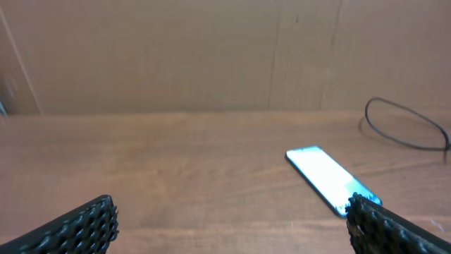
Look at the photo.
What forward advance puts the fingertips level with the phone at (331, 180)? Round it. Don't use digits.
Nine inches.
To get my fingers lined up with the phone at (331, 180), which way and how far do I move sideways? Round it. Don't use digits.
Right by seven inches.
